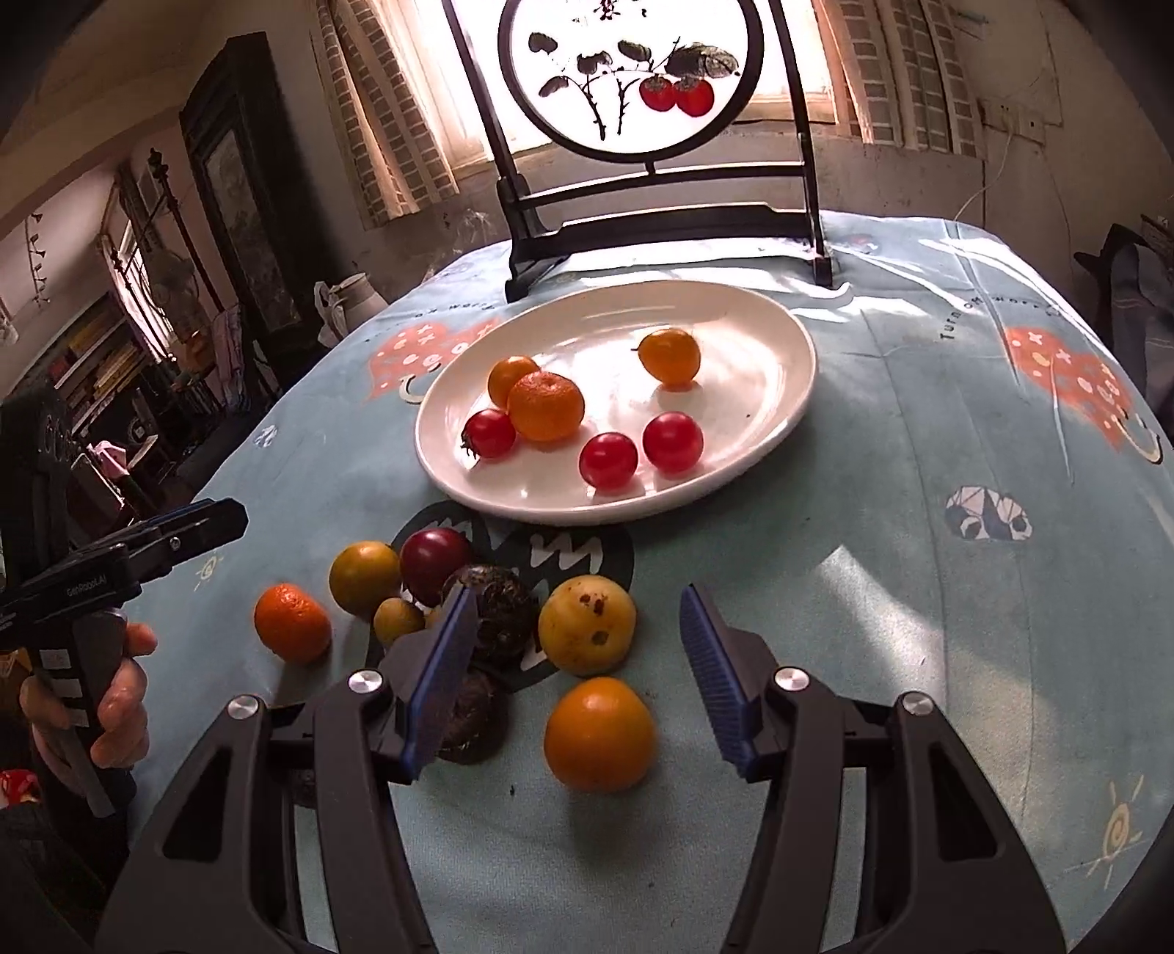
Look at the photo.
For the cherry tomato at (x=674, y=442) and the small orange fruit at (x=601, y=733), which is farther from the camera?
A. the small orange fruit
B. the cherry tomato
B
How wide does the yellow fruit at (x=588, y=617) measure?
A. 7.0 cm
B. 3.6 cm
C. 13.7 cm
B
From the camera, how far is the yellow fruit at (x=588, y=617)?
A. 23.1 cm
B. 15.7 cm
B
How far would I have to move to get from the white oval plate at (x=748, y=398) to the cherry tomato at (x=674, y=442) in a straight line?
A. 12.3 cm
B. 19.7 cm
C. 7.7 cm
C
